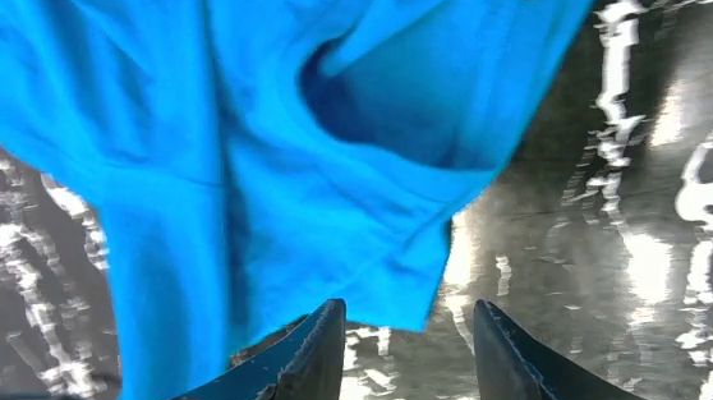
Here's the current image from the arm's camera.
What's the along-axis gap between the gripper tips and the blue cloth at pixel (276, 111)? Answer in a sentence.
Depth-wise, along the approach, the blue cloth lies in front of the fingers by 10.0 cm.
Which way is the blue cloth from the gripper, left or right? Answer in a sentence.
Relative to the gripper, the blue cloth is on the left.
